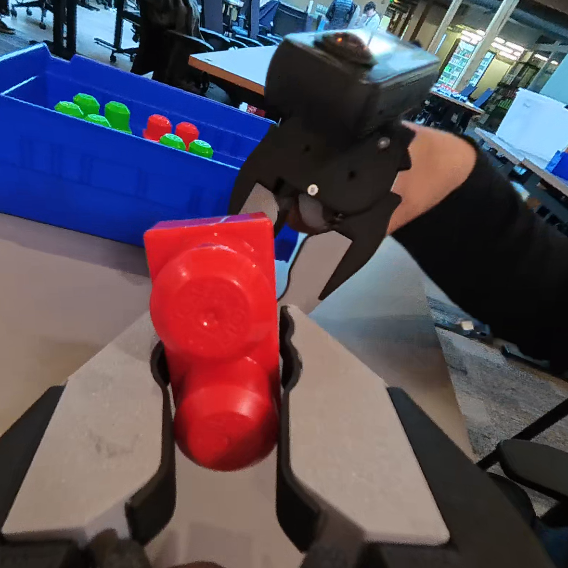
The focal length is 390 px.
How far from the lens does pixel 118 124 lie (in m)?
0.432

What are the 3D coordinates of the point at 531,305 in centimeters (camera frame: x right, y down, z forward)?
(19.9, 2.3, 35.8)

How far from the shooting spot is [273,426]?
92 millimetres

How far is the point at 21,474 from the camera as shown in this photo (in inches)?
2.38

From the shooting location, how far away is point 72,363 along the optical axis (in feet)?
0.763

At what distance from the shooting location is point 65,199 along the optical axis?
1.086ft

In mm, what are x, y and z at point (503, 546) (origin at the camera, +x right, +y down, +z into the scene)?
(34, 42, 61)

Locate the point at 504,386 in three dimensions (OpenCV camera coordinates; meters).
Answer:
(1.027, 0.520, 1.988)

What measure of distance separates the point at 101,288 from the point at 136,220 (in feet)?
0.262

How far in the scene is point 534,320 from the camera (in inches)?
14.50

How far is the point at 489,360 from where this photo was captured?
2.163 m

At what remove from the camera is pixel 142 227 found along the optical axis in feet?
1.173

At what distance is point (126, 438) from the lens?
0.234 ft
